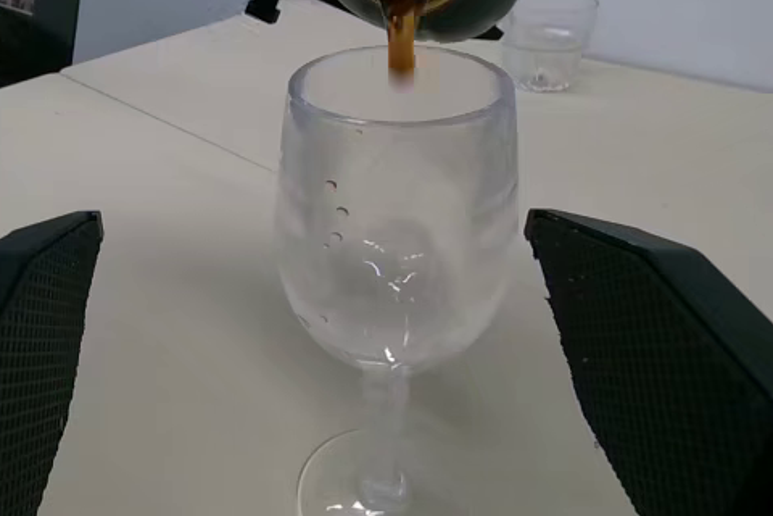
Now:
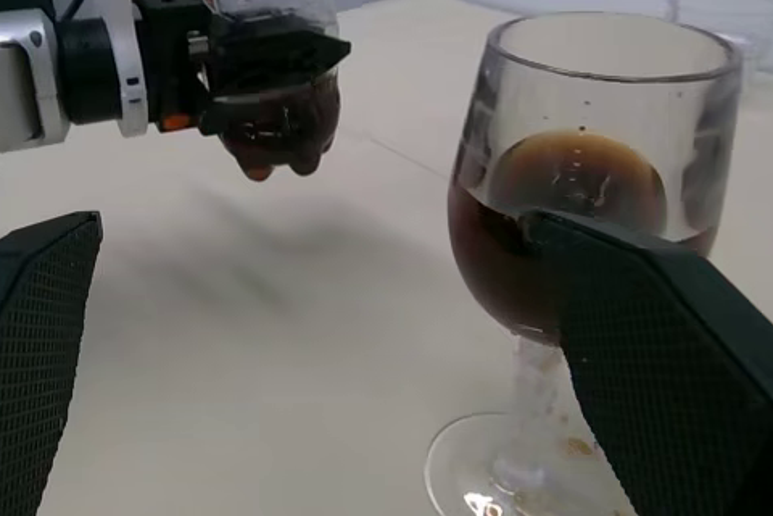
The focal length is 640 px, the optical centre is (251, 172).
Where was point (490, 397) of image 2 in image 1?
[357, 414]
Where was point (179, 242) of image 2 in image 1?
hidden
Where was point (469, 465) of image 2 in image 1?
[336, 488]
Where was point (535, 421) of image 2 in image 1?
[389, 441]
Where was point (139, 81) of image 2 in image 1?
moved
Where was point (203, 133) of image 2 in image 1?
moved
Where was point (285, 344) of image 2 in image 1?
[158, 384]
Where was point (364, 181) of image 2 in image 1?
[235, 203]
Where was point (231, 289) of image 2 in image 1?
[102, 332]
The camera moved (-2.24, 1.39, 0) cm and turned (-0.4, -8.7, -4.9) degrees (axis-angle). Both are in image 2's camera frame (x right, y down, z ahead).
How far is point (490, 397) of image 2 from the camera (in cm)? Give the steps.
Same point in image 1: (357, 414)
Lens distortion: small
With the camera's turn undone = (357, 414) rotated by (0.4, 8.7, 4.9) degrees = (438, 430)
Parallax in x = 438 − 490 = -52 px
Pixels from centre = 438 − 251 = 187 px
Depth = (focal length × move right − pixels from centre × move ahead) ÷ parallax = (640 × (-2.24) − 187 × 0) ÷ (-52) = (-1433.6 − 0) ÷ (-52) = -1433.6 ÷ (-52) = 27.6 cm
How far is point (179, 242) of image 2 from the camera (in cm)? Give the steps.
Same point in image 1: hidden, so can't triangulate
Depth by eye ≈ 38.1 cm
